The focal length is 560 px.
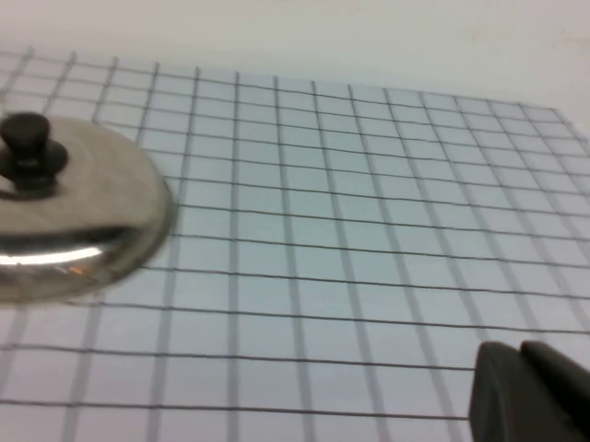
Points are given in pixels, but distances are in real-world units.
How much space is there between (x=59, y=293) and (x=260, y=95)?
374 millimetres

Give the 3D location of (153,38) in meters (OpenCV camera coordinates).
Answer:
(-0.172, -0.241, 0.695)

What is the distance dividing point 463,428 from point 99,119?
1.490ft

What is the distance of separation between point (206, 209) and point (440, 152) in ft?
0.99

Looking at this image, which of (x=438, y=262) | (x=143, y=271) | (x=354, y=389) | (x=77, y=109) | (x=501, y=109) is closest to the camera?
(x=354, y=389)

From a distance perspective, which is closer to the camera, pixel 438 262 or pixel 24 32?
pixel 438 262

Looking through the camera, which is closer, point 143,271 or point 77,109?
point 143,271

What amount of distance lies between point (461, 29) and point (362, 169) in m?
0.26

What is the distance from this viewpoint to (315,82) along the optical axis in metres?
0.74

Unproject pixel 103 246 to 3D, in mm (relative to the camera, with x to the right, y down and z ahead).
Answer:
(-141, 10, 419)

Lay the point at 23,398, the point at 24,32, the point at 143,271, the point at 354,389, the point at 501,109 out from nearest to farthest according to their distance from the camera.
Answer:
1. the point at 23,398
2. the point at 354,389
3. the point at 143,271
4. the point at 24,32
5. the point at 501,109

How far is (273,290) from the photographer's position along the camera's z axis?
17.76 inches

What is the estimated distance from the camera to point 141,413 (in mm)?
356

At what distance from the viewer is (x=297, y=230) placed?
20.13 inches

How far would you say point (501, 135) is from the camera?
2.355 ft

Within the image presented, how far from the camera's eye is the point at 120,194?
1.482ft

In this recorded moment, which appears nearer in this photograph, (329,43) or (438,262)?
(438,262)

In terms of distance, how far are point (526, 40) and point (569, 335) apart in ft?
1.43

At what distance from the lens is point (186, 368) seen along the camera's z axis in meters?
0.39

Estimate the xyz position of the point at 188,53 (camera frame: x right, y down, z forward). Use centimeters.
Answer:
(-13.2, -22.7, 71.1)

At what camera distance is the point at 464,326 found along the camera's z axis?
459mm

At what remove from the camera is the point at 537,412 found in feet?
0.29

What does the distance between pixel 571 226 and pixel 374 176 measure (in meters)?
0.21
